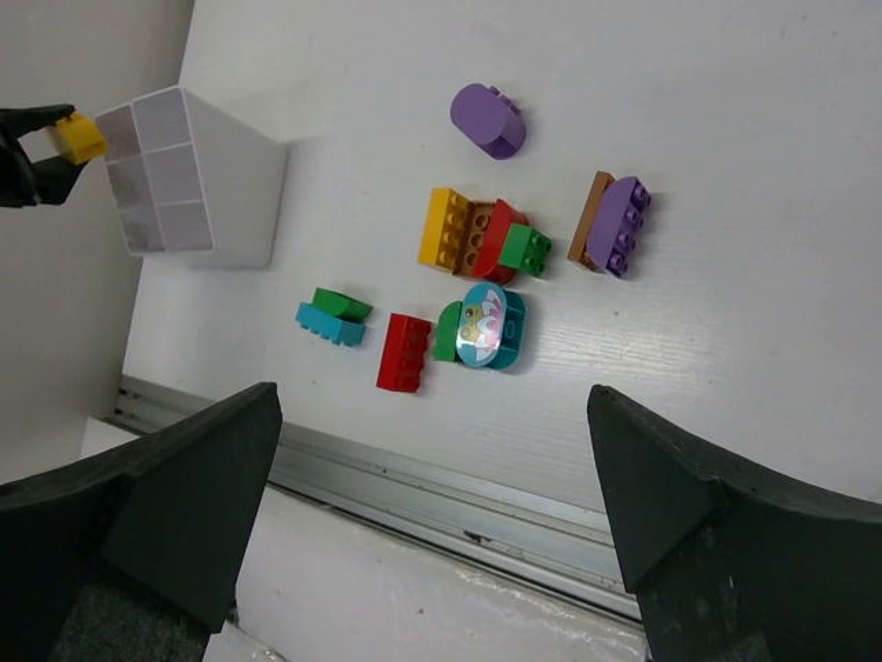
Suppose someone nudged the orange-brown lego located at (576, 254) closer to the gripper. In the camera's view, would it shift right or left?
left
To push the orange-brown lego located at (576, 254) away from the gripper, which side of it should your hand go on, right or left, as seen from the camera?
left
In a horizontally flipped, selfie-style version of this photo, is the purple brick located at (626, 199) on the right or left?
left
